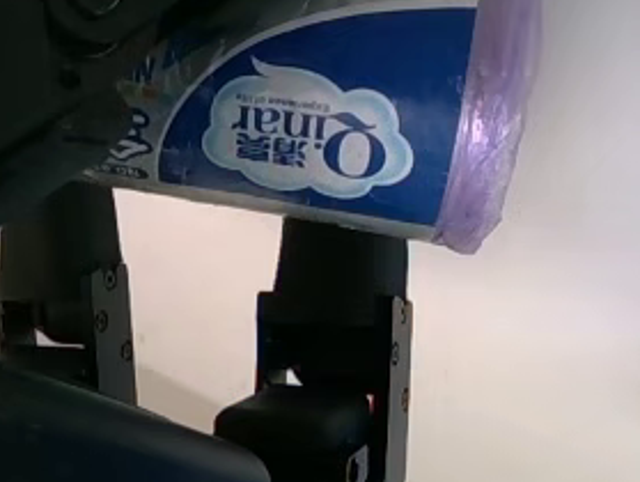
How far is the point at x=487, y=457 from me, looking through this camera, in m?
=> About 0.444 meters.
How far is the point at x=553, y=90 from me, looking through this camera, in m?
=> About 0.179 meters.
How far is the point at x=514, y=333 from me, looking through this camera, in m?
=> About 0.296 meters.
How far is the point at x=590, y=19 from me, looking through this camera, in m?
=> About 0.158 meters.
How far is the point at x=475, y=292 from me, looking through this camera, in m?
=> About 0.277 meters.
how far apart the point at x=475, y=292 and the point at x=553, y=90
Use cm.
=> About 10.7 centimeters.
